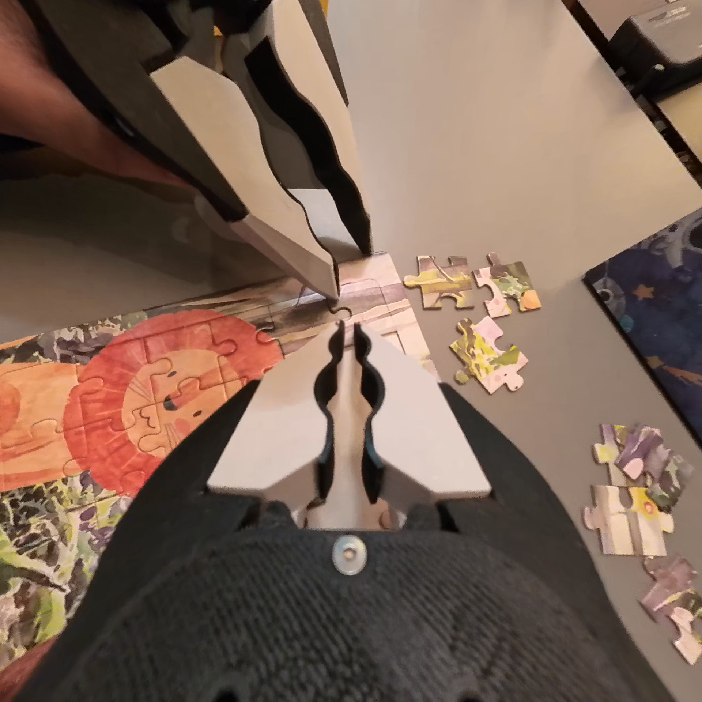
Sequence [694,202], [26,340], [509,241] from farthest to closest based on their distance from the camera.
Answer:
1. [694,202]
2. [509,241]
3. [26,340]

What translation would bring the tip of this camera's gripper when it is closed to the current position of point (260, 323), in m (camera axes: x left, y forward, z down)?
(0.048, 0.003, 0.000)

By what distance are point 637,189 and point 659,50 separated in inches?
4.51

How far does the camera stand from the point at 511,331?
0.17 m

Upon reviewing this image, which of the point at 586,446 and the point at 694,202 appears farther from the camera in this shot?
the point at 694,202

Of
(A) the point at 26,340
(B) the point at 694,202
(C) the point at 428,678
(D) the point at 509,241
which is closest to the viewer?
(C) the point at 428,678

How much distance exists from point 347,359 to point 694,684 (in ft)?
0.71

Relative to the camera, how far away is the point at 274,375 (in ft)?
0.32

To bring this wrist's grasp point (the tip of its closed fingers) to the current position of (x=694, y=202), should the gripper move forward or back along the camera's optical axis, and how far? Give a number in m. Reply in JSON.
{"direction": "forward", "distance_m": 0.061}

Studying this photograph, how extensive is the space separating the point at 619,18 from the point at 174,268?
1.410 ft

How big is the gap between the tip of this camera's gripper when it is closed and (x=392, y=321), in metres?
0.03

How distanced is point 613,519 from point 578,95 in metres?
0.30

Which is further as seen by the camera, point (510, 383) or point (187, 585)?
point (510, 383)

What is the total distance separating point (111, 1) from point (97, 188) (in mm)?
126

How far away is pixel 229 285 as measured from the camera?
16.0 cm

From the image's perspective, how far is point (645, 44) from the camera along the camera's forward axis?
0.23 metres

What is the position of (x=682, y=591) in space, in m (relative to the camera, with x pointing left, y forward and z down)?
(-0.161, 0.143, 0.117)

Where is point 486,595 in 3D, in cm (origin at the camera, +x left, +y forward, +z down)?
(-2.1, 4.5, 3.8)

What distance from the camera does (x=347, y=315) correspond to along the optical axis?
0.16 meters

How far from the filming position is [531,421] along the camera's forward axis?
0.16 metres

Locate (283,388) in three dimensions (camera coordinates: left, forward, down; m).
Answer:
(0.021, 0.091, 0.012)

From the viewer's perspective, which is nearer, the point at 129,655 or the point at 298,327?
the point at 129,655

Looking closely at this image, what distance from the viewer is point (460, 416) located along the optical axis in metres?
0.08

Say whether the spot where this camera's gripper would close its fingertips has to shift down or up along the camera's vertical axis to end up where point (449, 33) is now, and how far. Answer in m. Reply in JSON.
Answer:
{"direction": "up", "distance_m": 0.236}

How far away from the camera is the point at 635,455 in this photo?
0.515ft

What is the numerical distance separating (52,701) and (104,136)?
136 millimetres

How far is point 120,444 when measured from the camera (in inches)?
5.27
